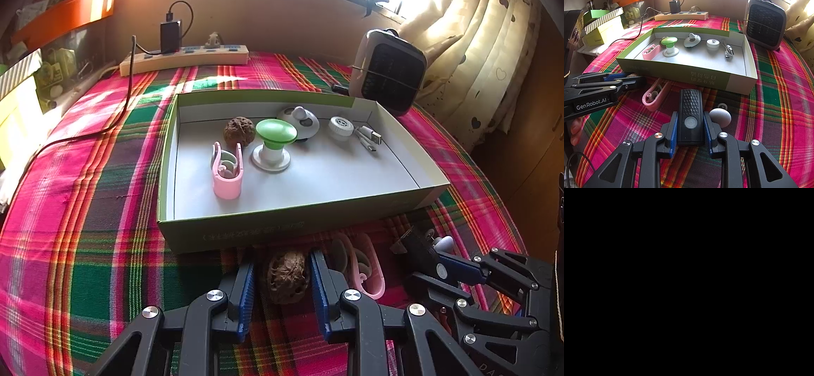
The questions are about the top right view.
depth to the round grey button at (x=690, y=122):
10.2 centimeters
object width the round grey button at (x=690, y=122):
1.3 centimeters
